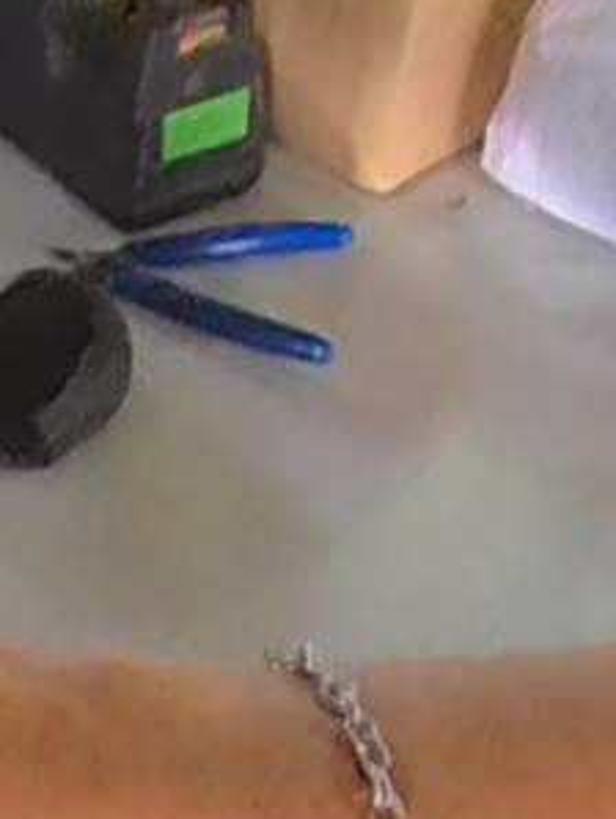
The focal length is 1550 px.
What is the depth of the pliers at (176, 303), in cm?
63.9
